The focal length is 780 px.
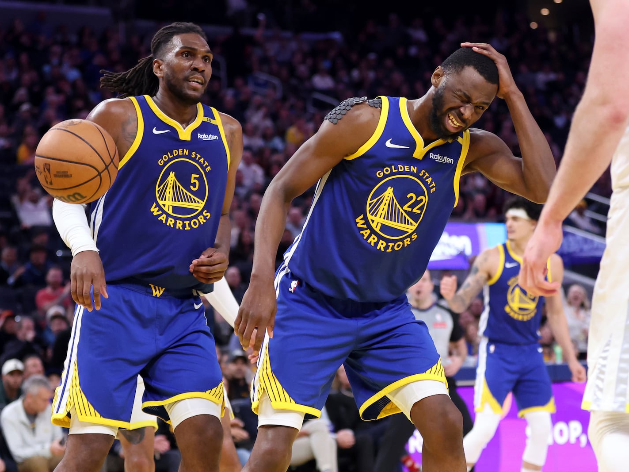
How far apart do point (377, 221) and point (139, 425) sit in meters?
1.89

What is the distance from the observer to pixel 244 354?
781cm

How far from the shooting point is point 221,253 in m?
3.73

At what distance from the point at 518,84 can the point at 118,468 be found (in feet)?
55.8

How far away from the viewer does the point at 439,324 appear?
744 cm

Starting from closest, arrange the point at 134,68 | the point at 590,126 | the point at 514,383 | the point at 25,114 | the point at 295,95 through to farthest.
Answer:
the point at 590,126 → the point at 134,68 → the point at 514,383 → the point at 25,114 → the point at 295,95

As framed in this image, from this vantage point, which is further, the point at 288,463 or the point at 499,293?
the point at 499,293

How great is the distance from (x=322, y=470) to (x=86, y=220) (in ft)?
13.5

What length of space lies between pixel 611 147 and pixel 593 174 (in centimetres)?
9

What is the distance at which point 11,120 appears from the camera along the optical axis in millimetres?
13728

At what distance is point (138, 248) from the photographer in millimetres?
3607

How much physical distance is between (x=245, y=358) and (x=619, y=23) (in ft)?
19.8

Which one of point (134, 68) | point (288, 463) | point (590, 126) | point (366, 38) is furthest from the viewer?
point (366, 38)

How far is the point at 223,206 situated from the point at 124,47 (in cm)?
1394

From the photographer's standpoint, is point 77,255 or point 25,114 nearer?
point 77,255

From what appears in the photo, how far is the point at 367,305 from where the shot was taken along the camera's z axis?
11.6 feet

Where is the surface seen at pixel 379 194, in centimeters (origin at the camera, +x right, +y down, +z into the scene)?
(29, -18, 344)

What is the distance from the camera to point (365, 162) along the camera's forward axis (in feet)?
11.3

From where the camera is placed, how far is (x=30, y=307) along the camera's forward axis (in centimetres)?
994

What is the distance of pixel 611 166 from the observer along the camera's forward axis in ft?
8.14

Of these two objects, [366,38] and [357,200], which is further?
[366,38]

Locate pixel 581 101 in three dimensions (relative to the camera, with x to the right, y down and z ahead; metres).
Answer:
(0.78, -0.39, 2.27)

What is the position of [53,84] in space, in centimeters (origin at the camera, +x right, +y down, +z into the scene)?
(-492, -286, 1482)
